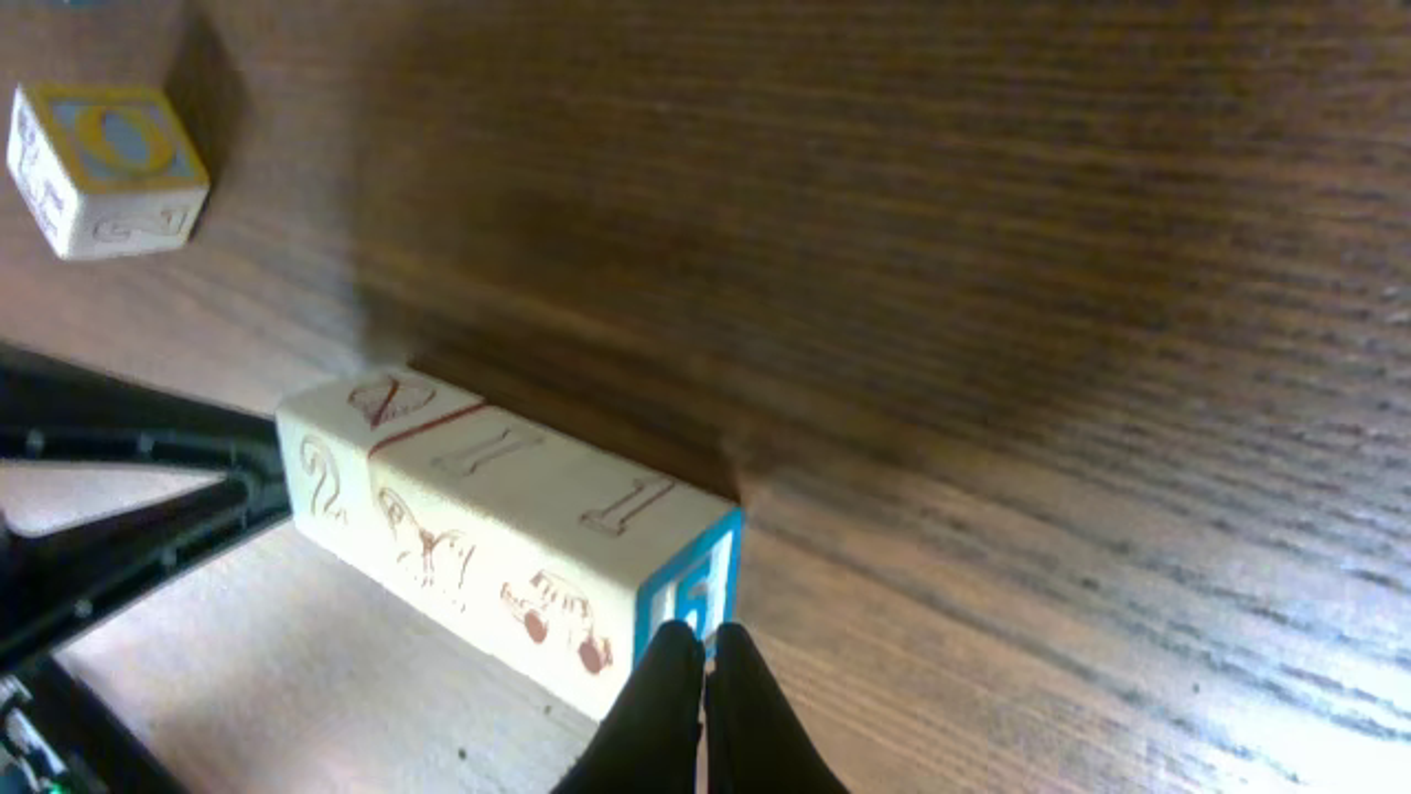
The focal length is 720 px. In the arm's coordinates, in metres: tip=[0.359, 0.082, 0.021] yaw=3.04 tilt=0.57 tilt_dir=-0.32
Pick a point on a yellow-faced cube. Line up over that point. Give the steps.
Yellow-faced cube: pixel (100, 155)
Going straight down, the gripper lands at: (797, 554)
Error right in the image ≈ -0.177 m
Error up in the image ≈ 0.064 m
Image right, in the arm's axes = (cos(yaw), sin(yaw)) = (cos(3.04), sin(3.04)) = (-0.995, 0.101)
Image up, in the arm's axes = (-sin(yaw), cos(yaw)) = (-0.101, -0.995)
Move = error right * image right + error up * image up = -0.177 * (-0.995, 0.101) + 0.064 * (-0.101, -0.995) = (0.170, -0.082) m
Target = tip + move = (0.359, 0.082) + (0.170, -0.082) = (0.529, 0.000) m
Distance to move = sqrt(0.170^2 + (-0.082)^2) = 0.189 m
Lined up before moving (within 0.02 m)? 0.189 >= 0.02, so no
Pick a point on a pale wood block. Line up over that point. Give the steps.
Pale wood block: pixel (541, 541)
Going straight down, the gripper lands at: (797, 554)
Error right in the image ≈ -0.028 m
Error up in the image ≈ 0.008 m
Image right, in the arm's axes = (cos(yaw), sin(yaw)) = (cos(3.04), sin(3.04)) = (-0.995, 0.101)
Image up, in the arm's axes = (-sin(yaw), cos(yaw)) = (-0.101, -0.995)
Move = error right * image right + error up * image up = -0.028 * (-0.995, 0.101) + 0.008 * (-0.101, -0.995) = (0.027, -0.011) m
Target = tip + move = (0.359, 0.082) + (0.027, -0.011) = (0.386, 0.071) m
Distance to move = sqrt(0.027^2 + (-0.011)^2) = 0.029 m
Lined up before moving (within 0.02 m)? 0.029 >= 0.02, so no
